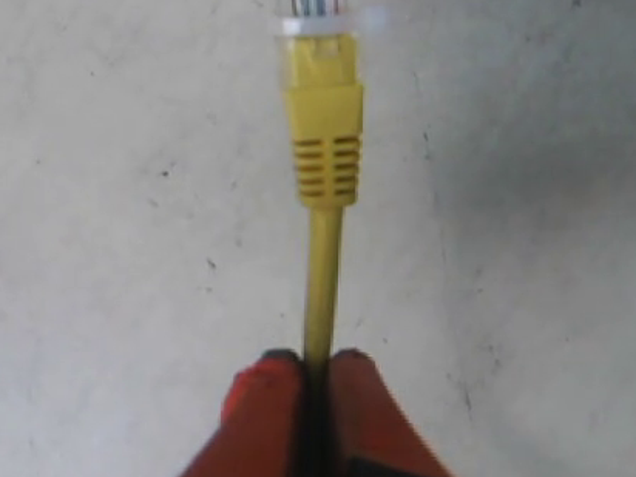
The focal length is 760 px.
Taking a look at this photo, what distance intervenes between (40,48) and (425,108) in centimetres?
8.9

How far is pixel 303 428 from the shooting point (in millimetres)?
97

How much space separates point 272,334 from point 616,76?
9.7cm

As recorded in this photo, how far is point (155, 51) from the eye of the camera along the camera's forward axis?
171 mm

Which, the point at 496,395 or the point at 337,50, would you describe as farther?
the point at 496,395

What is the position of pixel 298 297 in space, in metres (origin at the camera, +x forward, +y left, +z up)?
(0.176, 0.004, -0.013)

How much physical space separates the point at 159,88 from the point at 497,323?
94 mm

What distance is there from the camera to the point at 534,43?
0.17 meters

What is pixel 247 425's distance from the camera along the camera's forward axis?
91mm

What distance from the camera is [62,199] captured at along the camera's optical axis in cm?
17.5

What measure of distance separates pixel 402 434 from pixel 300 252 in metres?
0.09

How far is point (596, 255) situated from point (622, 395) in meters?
0.03

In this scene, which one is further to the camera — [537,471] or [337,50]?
[537,471]

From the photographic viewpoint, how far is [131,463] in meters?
0.18

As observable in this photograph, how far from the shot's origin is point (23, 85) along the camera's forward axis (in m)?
0.17

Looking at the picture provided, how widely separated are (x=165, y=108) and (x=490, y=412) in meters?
0.10

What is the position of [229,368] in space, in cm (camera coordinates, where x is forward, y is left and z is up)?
(17.7, 2.1, -3.0)

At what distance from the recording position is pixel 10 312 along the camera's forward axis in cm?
17.7

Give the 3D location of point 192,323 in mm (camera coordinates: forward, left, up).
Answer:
(177, 29, -20)

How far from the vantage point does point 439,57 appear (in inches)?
6.72
